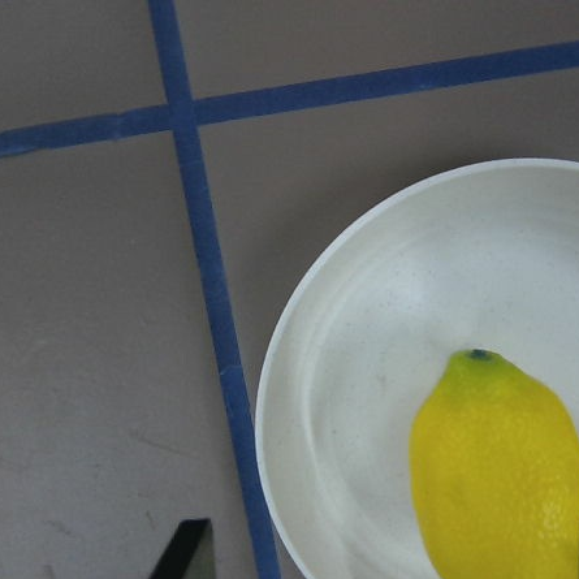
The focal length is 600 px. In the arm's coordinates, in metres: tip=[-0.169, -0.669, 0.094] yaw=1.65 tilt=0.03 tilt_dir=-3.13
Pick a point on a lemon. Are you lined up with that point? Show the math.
Lemon: pixel (500, 478)
Spot straight below the gripper: (379, 442)
Error right in the image ≈ 0.035 m
Error up in the image ≈ 0.005 m (measured parallel to the ground, though from here the point appears below the landing spot)
Image right, in the arm's axes = (cos(yaw), sin(yaw)) = (cos(1.65), sin(1.65)) = (-0.079, 0.997)
Image up, in the arm's axes = (-sin(yaw), cos(yaw)) = (-0.997, -0.079)
Move = error right × image right + error up × image up = 0.035 × (-0.079, 0.997) + 0.005 × (-0.997, -0.079) = (-0.008, 0.035) m
Target = tip + move = (-0.169, -0.669) + (-0.008, 0.035) = (-0.177, -0.634) m
Length of the move = √((-0.008)² + 0.035²) = 0.036 m
Lined up (within 0.02 m)? 0.036 ≥ 0.02, so no
